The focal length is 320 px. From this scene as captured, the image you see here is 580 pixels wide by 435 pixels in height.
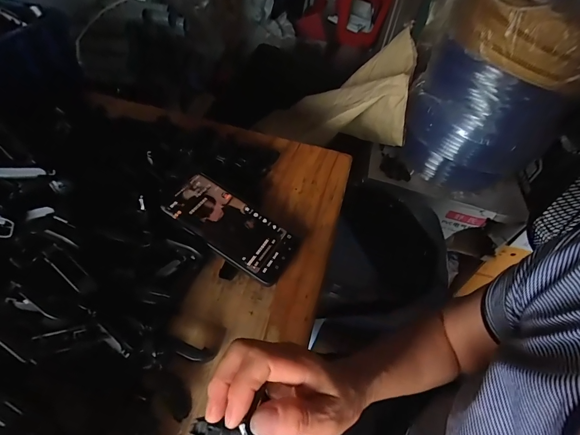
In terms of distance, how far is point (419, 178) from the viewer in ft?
2.949

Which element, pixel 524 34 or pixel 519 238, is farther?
pixel 519 238

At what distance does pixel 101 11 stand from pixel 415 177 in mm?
884

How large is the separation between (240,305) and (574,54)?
72.8 centimetres

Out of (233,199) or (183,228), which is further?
(233,199)

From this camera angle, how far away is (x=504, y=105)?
69.7cm

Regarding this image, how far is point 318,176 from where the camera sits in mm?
500

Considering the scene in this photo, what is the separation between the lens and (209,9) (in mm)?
1053

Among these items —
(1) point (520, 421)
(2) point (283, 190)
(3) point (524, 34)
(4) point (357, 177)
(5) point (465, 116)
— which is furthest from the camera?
(4) point (357, 177)

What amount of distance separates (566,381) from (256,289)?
10.46 inches

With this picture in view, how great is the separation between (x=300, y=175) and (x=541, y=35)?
519 millimetres

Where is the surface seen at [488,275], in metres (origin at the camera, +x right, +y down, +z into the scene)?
(0.654, 0.191, 1.062)

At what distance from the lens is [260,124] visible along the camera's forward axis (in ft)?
3.748

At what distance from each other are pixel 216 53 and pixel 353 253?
917 mm

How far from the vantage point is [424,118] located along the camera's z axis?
0.784 metres

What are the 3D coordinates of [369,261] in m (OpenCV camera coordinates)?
(0.154, 0.086, 0.622)

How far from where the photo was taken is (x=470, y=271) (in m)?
1.152

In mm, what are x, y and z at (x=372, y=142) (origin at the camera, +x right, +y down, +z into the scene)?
(237, -215, 932)

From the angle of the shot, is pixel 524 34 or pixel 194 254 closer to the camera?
pixel 194 254

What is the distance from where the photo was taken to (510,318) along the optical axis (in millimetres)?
260

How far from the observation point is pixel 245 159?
0.477 m

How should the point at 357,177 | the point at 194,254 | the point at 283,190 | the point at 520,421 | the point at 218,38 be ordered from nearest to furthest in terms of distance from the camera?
the point at 520,421 < the point at 194,254 < the point at 283,190 < the point at 357,177 < the point at 218,38

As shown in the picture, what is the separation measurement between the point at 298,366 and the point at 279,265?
0.162m
